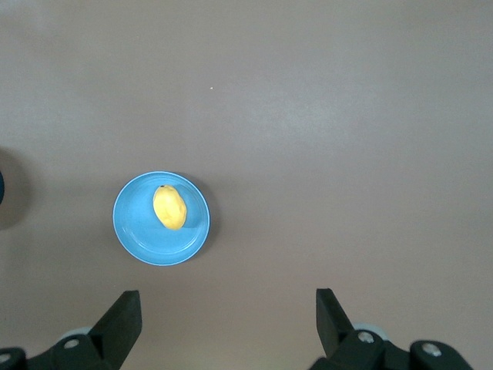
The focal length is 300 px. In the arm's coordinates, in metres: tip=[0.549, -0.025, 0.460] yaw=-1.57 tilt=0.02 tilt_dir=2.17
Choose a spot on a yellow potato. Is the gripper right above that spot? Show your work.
Yellow potato: pixel (170, 208)
Going straight down, the gripper lands at: (244, 187)
Offset right in the picture ~ -0.137 m
Offset up in the picture ~ -0.030 m
Picture right, in the arm's axes = (cos(yaw), sin(yaw)) = (cos(-1.57), sin(-1.57)) = (0.001, -1.000)
Picture up, in the arm's axes = (-sin(yaw), cos(yaw)) = (1.000, 0.001)
Move = offset right * picture right + offset up * picture up = -0.137 * (0.001, -1.000) + (-0.030) * (1.000, 0.001) = (-0.030, 0.137) m
New position = tip + move = (0.549, -0.025) + (-0.030, 0.137) = (0.519, 0.112) m
Distance to move = sqrt((-0.030)**2 + 0.137**2) = 0.140 m
Lined up (within 0.02 m)? 0.140 >= 0.02, so no
